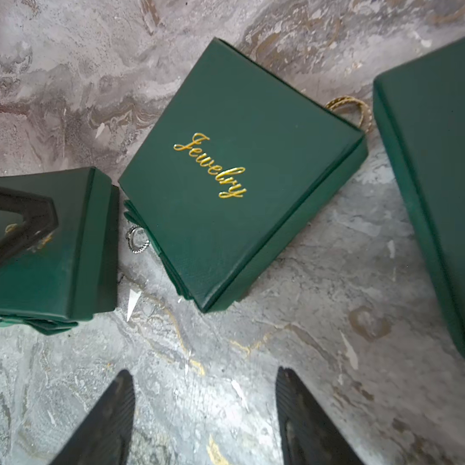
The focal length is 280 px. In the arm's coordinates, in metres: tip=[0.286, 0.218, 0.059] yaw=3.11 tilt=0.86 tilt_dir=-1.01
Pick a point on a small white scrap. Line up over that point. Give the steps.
Small white scrap: at (132, 303)
Spot straight below the gripper: (264, 358)
Offset right in the image ≈ -0.089 m
Offset up in the image ≈ 0.022 m
Image right, in the arm's axes = (cos(yaw), sin(yaw)) = (cos(3.11), sin(3.11)) = (-1.000, 0.032)
Image up, in the arm's axes = (-sin(yaw), cos(yaw)) = (-0.032, -1.000)
Move = offset right × image right + offset up × image up = -0.089 × (-1.000, 0.032) + 0.022 × (-0.032, -1.000) = (0.088, -0.025) m
Goal = tip + move = (0.286, 0.218) + (0.088, -0.025) = (0.374, 0.193) m
Length of the move = √(0.088² + (-0.025)²) = 0.091 m
Lined up before the move (within 0.02 m)? 0.091 ≥ 0.02, so no
